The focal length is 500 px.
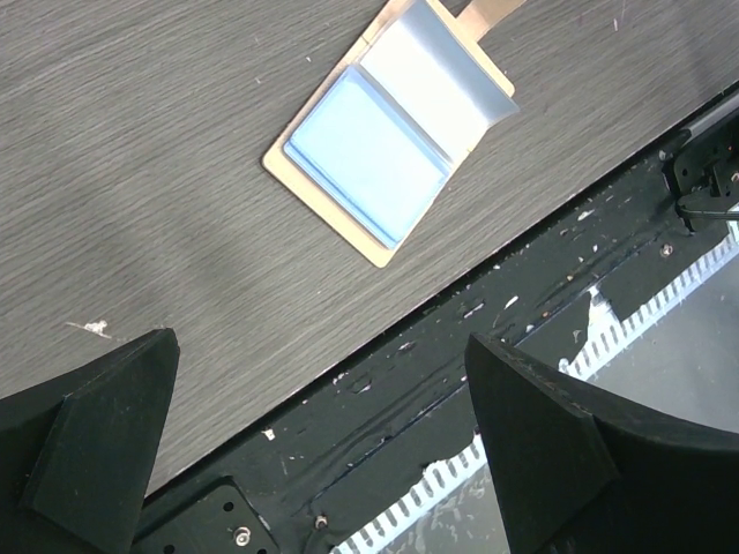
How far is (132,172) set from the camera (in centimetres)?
26.0

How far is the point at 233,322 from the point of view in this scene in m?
0.29

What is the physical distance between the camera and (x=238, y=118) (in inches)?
11.05

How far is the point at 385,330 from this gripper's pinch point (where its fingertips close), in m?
0.19

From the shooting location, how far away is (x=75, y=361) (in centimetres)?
25.6

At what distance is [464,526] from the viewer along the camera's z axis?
37.5 cm

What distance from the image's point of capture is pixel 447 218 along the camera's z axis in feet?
1.14

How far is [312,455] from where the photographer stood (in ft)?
1.05

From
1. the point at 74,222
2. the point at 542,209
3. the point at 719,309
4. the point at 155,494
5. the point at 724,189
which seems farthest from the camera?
the point at 719,309

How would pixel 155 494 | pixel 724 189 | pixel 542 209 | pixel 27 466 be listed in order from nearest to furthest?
1. pixel 27 466
2. pixel 155 494
3. pixel 542 209
4. pixel 724 189

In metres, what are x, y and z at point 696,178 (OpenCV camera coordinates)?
(0.269, -0.082, 0.433)

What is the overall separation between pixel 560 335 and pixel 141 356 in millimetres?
345

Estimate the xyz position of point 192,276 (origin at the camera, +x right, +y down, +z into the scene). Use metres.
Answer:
(-0.102, 0.000, 0.278)

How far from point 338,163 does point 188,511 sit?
22.6cm

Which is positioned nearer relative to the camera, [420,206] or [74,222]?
[74,222]

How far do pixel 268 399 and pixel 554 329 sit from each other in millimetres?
224

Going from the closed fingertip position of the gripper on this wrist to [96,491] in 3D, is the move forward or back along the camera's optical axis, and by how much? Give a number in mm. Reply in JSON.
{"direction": "back", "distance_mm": 56}

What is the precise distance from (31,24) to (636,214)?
1.423ft

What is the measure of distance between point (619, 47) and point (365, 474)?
0.37 metres

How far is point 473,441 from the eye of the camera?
0.37 m

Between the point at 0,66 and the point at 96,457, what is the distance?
0.769ft

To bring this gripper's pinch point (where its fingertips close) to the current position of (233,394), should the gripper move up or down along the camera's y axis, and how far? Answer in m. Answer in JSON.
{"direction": "down", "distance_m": 0.052}

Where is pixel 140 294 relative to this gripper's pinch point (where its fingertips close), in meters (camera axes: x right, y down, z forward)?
(-0.112, -0.009, 0.119)

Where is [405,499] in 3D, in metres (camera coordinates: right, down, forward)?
(0.025, 0.156, 0.351)

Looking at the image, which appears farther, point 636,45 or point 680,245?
point 680,245

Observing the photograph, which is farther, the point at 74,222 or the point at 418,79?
the point at 418,79

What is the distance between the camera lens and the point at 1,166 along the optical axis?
9.21 inches
